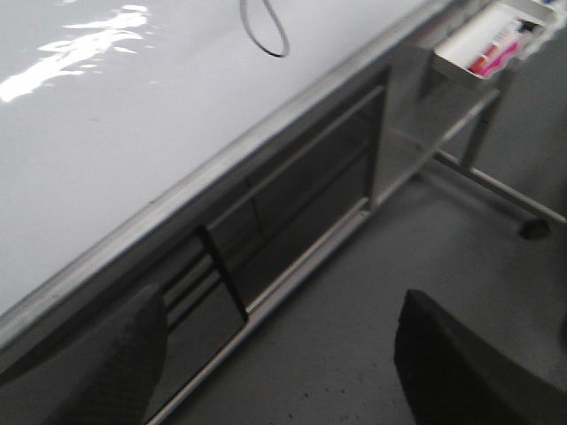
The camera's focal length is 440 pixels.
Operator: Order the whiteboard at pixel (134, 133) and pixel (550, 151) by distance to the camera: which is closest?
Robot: The whiteboard at pixel (134, 133)
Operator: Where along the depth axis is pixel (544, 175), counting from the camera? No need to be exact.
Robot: 1.3 metres
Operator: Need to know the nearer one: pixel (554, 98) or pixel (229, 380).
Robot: Pixel (229, 380)
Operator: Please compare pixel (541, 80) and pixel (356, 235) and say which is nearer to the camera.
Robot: Pixel (356, 235)
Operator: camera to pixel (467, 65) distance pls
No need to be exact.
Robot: 0.6 metres
